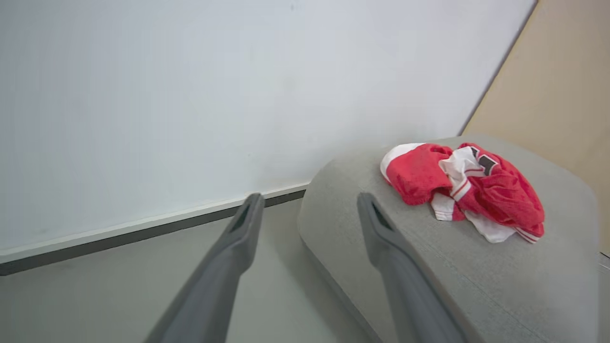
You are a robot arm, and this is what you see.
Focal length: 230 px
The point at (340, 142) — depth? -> Close to 0.885 meters.
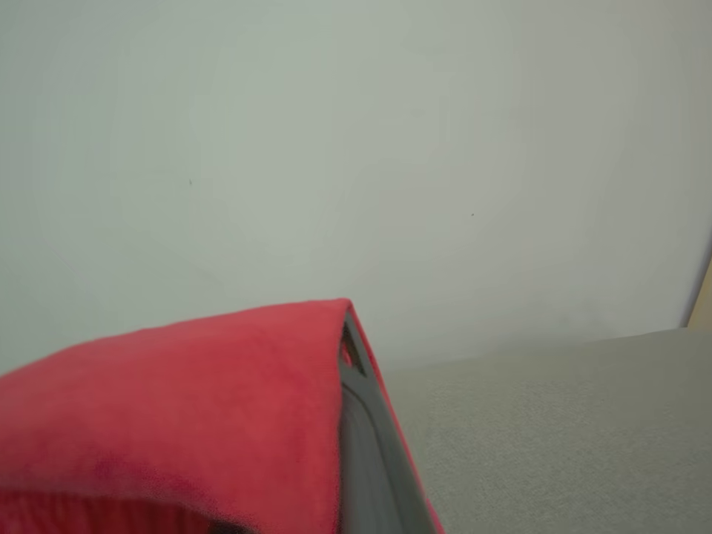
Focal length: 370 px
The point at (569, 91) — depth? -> Close to 0.746 meters.
